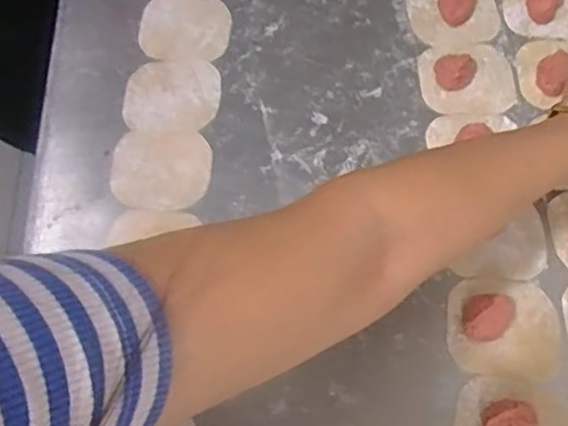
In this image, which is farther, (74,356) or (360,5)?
(360,5)

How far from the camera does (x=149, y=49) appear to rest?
607mm

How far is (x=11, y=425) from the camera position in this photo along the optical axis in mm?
182

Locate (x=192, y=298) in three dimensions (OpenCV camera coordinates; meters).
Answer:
(-0.031, 0.029, 0.233)

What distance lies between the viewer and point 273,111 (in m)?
0.573

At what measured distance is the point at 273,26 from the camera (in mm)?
611

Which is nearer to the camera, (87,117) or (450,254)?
(450,254)

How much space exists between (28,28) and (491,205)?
68.3cm

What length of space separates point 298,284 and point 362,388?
0.807 ft

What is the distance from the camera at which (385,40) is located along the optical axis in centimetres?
59.1

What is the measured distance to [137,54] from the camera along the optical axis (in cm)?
60.7

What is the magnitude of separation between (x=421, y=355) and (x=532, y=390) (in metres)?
0.083

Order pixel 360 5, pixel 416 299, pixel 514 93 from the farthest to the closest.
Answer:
pixel 360 5 → pixel 514 93 → pixel 416 299

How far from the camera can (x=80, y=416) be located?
7.78 inches

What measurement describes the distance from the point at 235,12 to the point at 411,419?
39.7 cm

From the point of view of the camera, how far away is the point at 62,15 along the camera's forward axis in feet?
2.093

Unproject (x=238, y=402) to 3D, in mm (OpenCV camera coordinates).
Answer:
(-31, 138, 487)

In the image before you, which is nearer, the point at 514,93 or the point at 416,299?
the point at 416,299

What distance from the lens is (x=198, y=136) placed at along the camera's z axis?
57.9 cm

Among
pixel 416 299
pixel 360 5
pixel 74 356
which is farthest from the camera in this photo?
pixel 360 5

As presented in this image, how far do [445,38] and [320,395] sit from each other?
0.337 meters

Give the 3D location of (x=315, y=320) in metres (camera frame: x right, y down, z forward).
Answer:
(0.014, 0.044, 0.268)

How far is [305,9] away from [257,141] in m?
0.146
